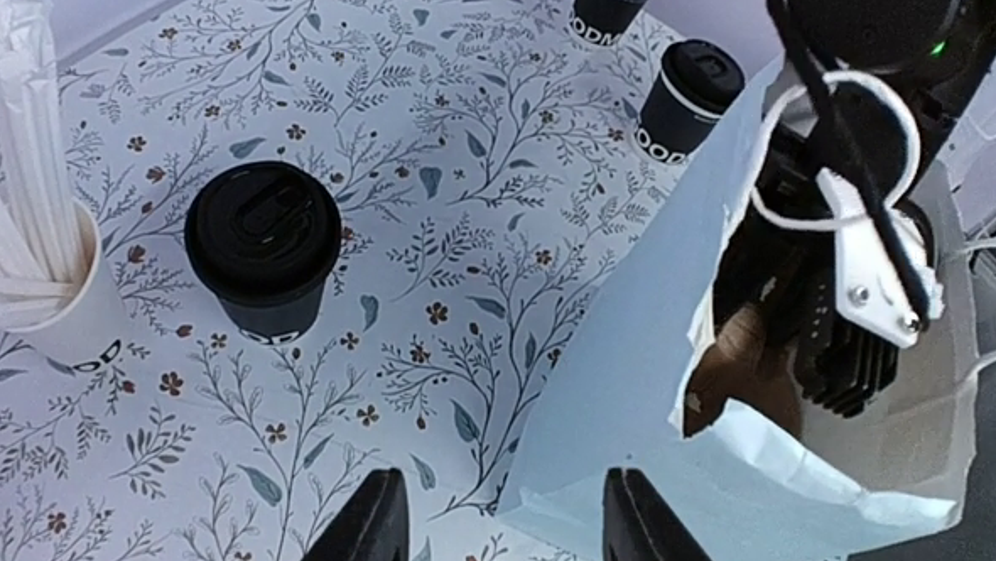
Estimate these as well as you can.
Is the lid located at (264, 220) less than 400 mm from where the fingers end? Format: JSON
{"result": true}
